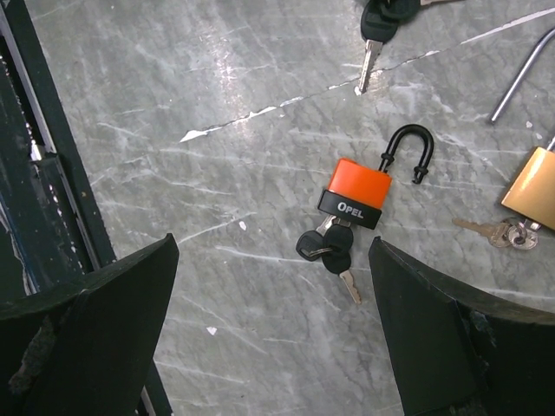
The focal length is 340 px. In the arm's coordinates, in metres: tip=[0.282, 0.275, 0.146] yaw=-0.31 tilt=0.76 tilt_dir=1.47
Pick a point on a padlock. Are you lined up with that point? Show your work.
Padlock: at (355, 194)
Where the gripper would land, going straight down: (311, 206)
Error right in the image ≈ 0.036 m
Error up in the image ≈ 0.013 m
Image right, in the arm's axes = (cos(yaw), sin(yaw)) = (cos(-0.31), sin(-0.31)) = (0.952, -0.305)
Image up, in the arm's axes = (-sin(yaw), cos(yaw)) = (0.305, 0.952)
Move = error right * image right + error up * image up = 0.036 * (0.952, -0.305) + 0.013 * (0.305, 0.952) = (0.038, 0.001) m
New position = tip + move = (0.282, 0.275) + (0.038, 0.001) = (0.320, 0.276) m
Distance to move = sqrt(0.038^2 + 0.001^2) = 0.038 m
Lined up (within 0.02 m)? 0.038 >= 0.02, so no
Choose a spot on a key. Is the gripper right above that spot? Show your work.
Key: at (378, 29)
Where the gripper would land, going straight down: (311, 206)
Error right in the image ≈ 0.049 m
Error up in the image ≈ 0.129 m
Image right, in the arm's axes = (cos(yaw), sin(yaw)) = (cos(-0.31), sin(-0.31)) = (0.952, -0.305)
Image up, in the arm's axes = (-sin(yaw), cos(yaw)) = (0.305, 0.952)
Move = error right * image right + error up * image up = 0.049 * (0.952, -0.305) + 0.129 * (0.305, 0.952) = (0.086, 0.108) m
New position = tip + move = (0.282, 0.275) + (0.086, 0.108) = (0.368, 0.383) m
Distance to move = sqrt(0.086^2 + 0.108^2) = 0.138 m
Lined up (within 0.02 m)? 0.138 >= 0.02, so no
